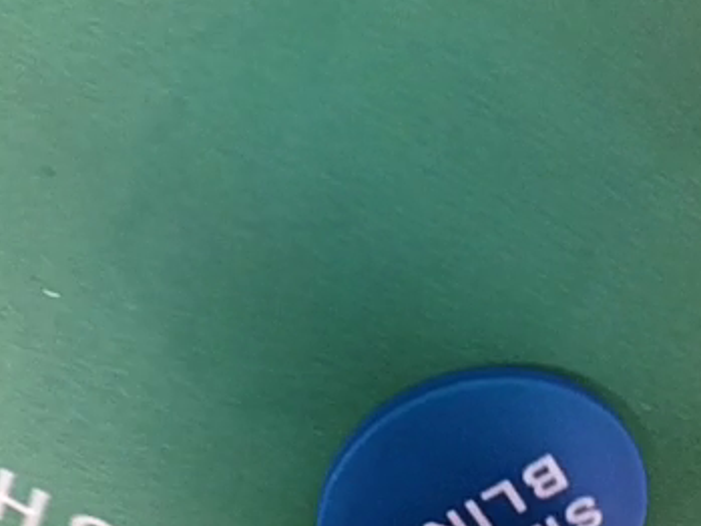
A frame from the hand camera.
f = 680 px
> how far the point at 17,37 from the point at 657,153
[meters] No need to be exact. Leave out the unit.
0.08
> how far is it the point at 103,105 to the point at 183,247
[meters] No need to be exact. Leave out the unit.
0.02
> Estimate the distance that separates the point at 272,444 and the point at 683,274. [meters] No need to be exact. Leave out the unit.
0.06
> What is the depth value of the point at 657,153 (meters)? No need to be exact. Leave out the unit.
0.08
> Is the gap between the camera and the point at 17,37 smaller than 0.17m? Write 1 for yes and 0 for no.
1
> What's the camera depth reading for the point at 627,87 (meters)? No need to be exact. Leave out the unit.
0.08
> Guess how far the point at 183,247 is from the lens. [meters] No need to be exact. Leave out the unit.
0.08
> The point at 683,274 is less than 0.06m from camera, true? Write 1 for yes and 0 for no.
0
